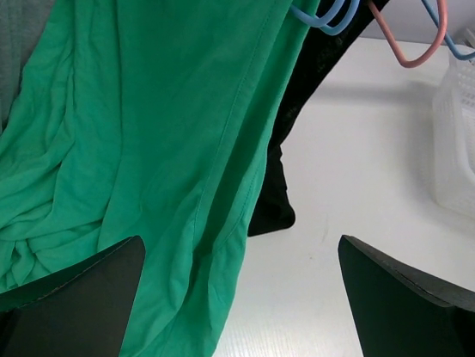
How far must the end effector move forward until its tips are level with the black garment at (321, 52) in inches?
around 8.3 inches
Which direction and how far sideways to align the fingertips with the black garment at (321, 52) in inches?
right: 2.8 inches
